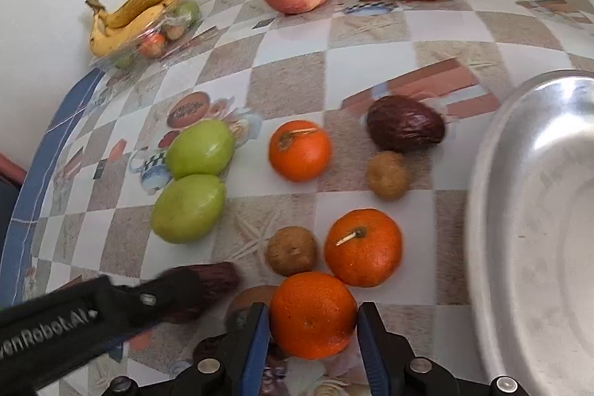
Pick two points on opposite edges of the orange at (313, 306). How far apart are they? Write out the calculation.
True span ≈ 3.7 cm
Edge pixels: (313, 271), (313, 359)
Span in the image = 359 - 271 = 88 px
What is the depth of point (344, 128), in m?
0.173
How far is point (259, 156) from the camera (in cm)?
18.7
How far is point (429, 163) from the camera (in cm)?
14.9
